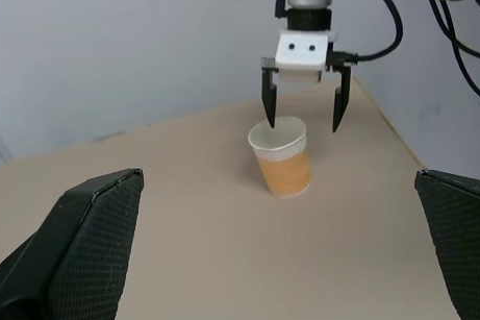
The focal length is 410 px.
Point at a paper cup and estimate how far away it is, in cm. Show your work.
Position in the image: (279, 146)
Edges: (275, 121), (284, 196)
Span in the image = √((284 − 275)² + (196 − 121)²) = 76 px
Physical span ≈ 9.1 cm
Depth = focal length × physical span / span in the image = 410 × 9.1 / 76 = 49.1 cm
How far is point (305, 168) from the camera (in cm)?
48.9
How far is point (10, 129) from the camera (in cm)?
92.0
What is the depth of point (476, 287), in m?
0.078
